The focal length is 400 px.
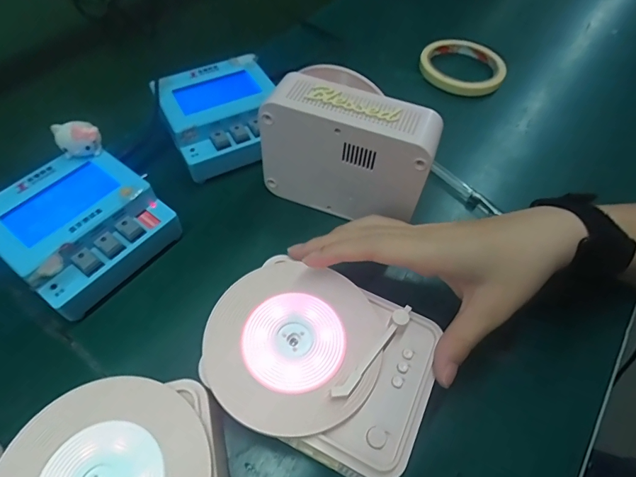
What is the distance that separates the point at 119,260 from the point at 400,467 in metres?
0.223

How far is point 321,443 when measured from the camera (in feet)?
0.692

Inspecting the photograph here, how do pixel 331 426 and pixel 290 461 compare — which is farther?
pixel 290 461

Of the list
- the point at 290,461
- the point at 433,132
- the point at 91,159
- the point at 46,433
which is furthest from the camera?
the point at 91,159

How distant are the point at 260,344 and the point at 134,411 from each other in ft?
0.236

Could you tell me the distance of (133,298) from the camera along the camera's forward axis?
305mm

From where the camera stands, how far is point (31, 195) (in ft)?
0.952

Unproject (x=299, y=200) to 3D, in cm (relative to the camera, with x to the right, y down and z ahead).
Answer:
(-1.6, -3.3, 34.8)

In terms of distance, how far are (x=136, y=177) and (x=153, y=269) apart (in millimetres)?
73

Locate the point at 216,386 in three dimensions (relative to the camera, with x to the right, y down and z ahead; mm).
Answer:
(-55, 80, 218)

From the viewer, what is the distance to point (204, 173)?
35.1 cm

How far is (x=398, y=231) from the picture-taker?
244 mm

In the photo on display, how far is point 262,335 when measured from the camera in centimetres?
23.5

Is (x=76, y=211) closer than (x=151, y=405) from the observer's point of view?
No

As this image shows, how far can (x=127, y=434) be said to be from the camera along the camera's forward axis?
204 millimetres

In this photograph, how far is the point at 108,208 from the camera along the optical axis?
28.4cm

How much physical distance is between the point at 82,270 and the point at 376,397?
8.24 inches

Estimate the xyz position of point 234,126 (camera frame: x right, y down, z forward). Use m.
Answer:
(-0.073, -0.098, 0.353)

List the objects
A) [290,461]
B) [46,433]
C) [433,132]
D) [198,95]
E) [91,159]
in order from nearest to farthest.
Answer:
[46,433] → [290,461] → [433,132] → [91,159] → [198,95]

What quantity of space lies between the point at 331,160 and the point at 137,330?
0.187 m

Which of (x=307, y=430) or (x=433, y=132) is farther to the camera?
(x=433, y=132)

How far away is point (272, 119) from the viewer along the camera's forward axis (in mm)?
289

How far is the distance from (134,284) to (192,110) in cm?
15.6
